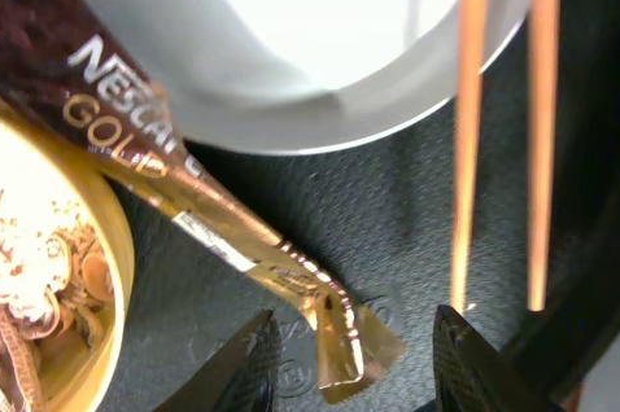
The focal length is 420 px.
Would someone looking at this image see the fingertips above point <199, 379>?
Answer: yes
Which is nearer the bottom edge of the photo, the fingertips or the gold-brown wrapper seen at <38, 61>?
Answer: the fingertips
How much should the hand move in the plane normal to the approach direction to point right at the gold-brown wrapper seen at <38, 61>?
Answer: left: 0.082m and up: 0.052m
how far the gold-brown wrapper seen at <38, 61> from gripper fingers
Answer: 0.105m
